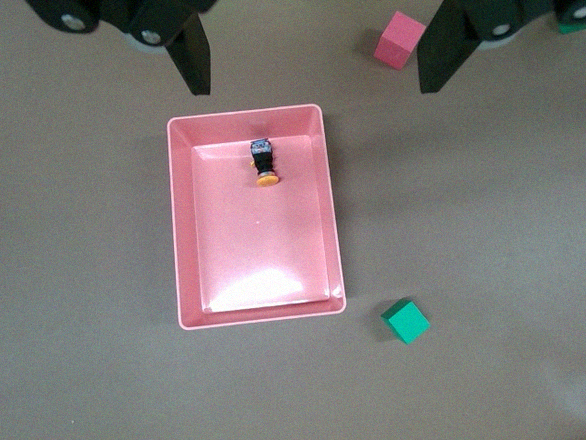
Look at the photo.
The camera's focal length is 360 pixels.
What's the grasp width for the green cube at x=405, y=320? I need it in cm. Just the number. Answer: 5.7
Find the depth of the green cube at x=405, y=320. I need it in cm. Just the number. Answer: 55.9
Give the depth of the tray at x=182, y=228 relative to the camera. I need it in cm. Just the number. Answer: 55.9
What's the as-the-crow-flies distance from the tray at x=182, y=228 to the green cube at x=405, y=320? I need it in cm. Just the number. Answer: 38.1
